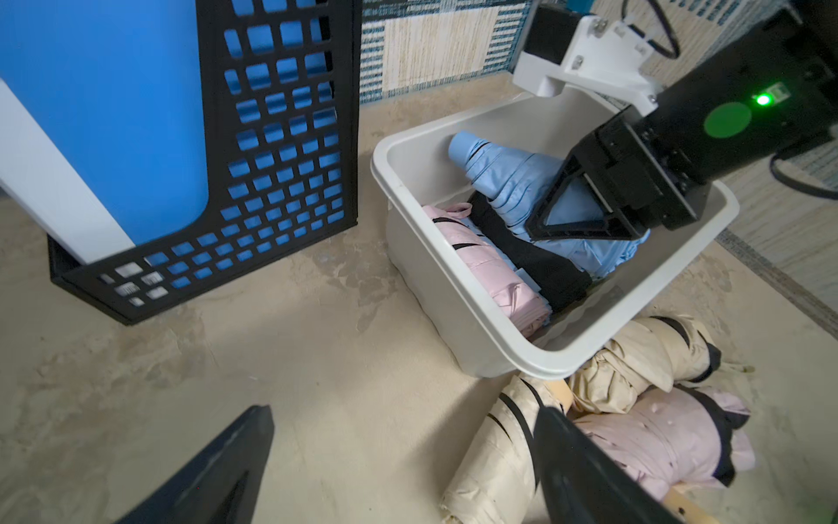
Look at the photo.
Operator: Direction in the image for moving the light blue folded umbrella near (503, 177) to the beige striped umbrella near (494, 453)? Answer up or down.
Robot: Down
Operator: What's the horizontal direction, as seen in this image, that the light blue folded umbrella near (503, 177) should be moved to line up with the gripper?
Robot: Left
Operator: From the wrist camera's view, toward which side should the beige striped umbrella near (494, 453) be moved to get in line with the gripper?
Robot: Left
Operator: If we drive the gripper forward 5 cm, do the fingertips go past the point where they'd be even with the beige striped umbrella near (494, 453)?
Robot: No
